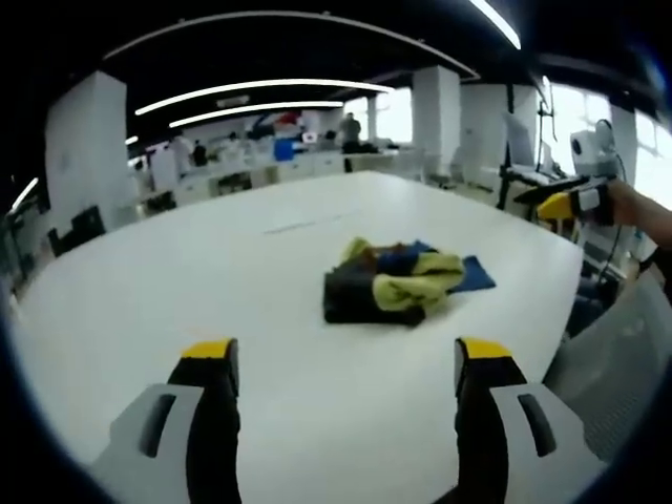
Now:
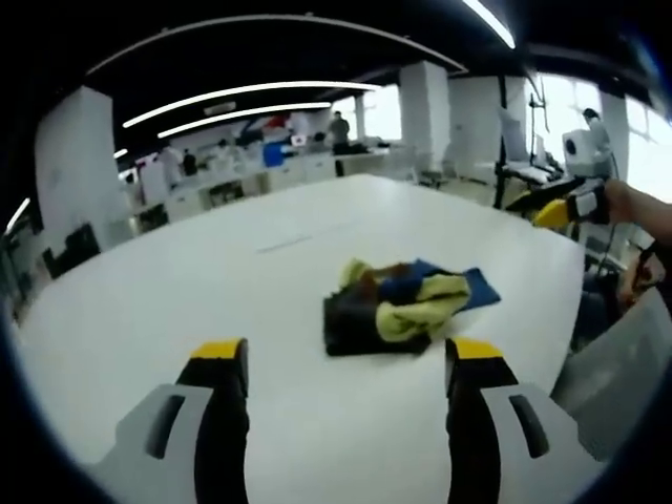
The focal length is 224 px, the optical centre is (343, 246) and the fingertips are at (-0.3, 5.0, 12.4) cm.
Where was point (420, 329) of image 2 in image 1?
[415, 301]
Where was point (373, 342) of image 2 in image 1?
[370, 312]
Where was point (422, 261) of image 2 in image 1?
[421, 243]
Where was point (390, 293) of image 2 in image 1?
[387, 265]
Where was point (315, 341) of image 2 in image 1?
[314, 312]
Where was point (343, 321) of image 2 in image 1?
[342, 289]
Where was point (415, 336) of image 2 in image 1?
[410, 307]
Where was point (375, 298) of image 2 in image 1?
[373, 270]
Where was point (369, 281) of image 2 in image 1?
[368, 257]
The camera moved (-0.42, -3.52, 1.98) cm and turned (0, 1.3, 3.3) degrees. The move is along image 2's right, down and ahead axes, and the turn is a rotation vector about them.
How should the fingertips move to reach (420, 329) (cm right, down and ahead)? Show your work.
Same point in image 1: (415, 301)
Lens distortion: too large to triangulate
Depth: about 24.3 cm
Right of the camera: about 9.1 cm
Down from the camera: about 9.8 cm
From the fingertips = (right, down, depth) - fingertips = (9.1, 9.8, 24.3) - (-0.3, 5.0, 12.4) = (9.4, 4.8, 11.9) cm
Between the fingers? no
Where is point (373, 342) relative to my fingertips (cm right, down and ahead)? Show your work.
Same point in image 1: (370, 312)
Lens distortion: too large to triangulate
Depth: about 24.8 cm
Right of the camera: about 3.5 cm
Down from the camera: about 11.5 cm
From the fingertips = (right, down, depth) - fingertips = (3.5, 11.5, 24.8) - (-0.3, 5.0, 12.4) = (3.8, 6.5, 12.4) cm
Between the fingers? no
